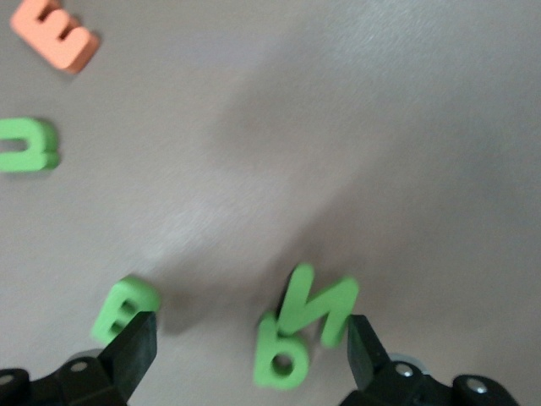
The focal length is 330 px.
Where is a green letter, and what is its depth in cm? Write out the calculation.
Pixel: (269, 374)
Endpoints: (256, 349), (308, 355)
Span in pixels = √((308 − 256)² + (355 − 349)²) = 52 px
Real span ≈ 2.3 cm
Depth = focal length × real span / span in pixels = 330 × 2.3 / 52 = 14.6 cm
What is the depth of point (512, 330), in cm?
14.9
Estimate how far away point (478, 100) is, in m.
0.141
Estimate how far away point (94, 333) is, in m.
0.151
